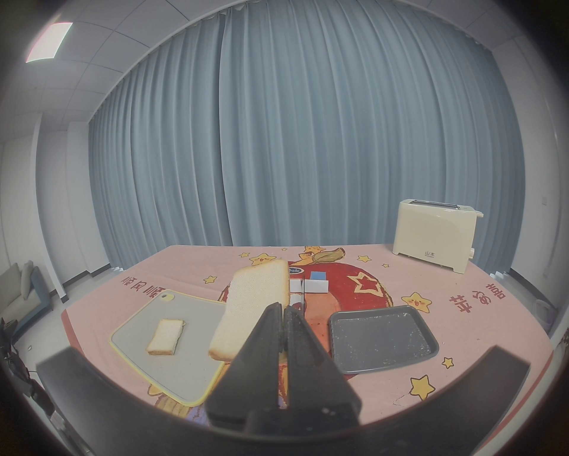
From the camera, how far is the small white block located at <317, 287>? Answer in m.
Approx. 0.30 metres
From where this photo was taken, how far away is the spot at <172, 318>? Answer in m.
Approx. 0.24 metres
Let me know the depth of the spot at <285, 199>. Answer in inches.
Approx. 39 inches
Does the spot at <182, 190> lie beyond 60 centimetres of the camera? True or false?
True
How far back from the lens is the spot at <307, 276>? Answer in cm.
Approx. 37 centimetres
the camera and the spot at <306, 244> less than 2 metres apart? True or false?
True
